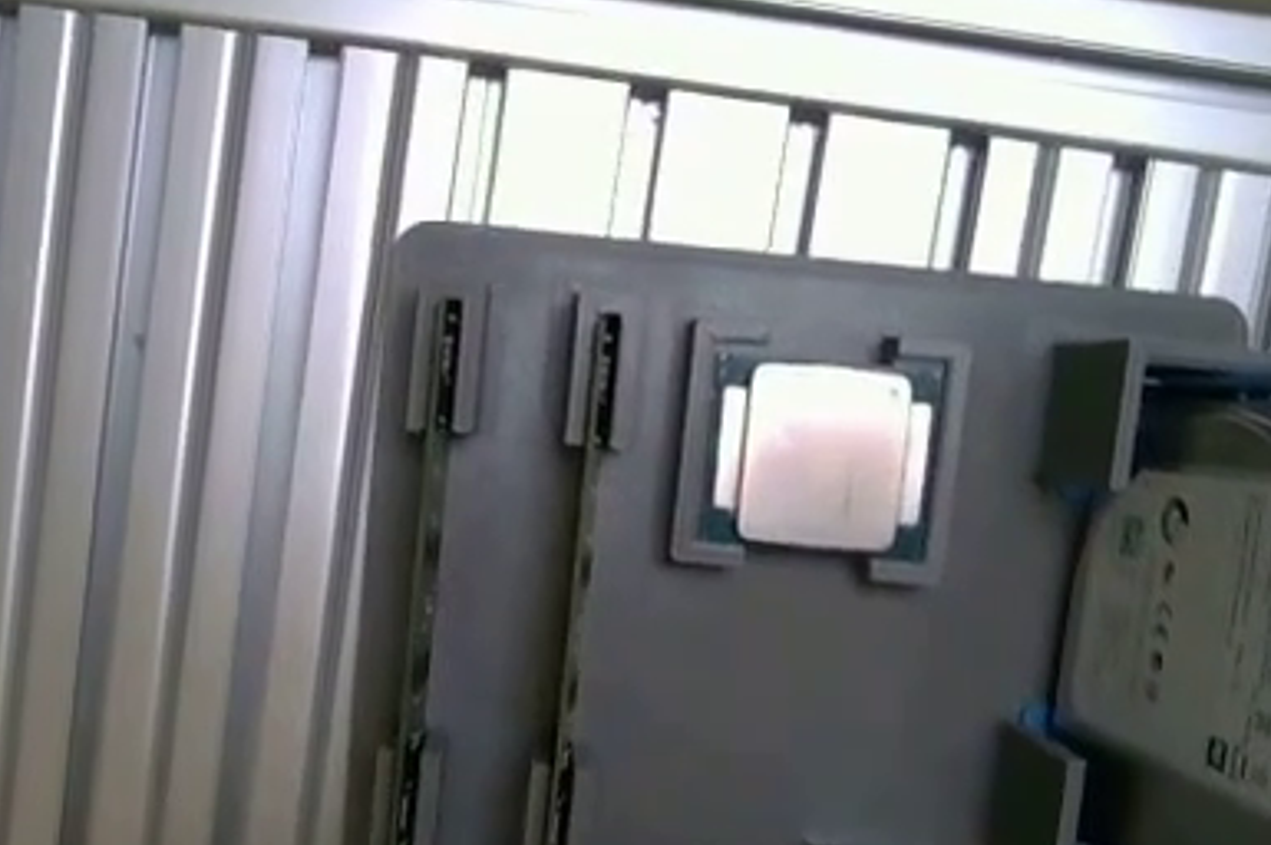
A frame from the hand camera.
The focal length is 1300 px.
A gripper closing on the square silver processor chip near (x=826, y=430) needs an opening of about 3.8 centimeters.
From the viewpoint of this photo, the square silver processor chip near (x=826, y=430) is 30.0 centimeters away.
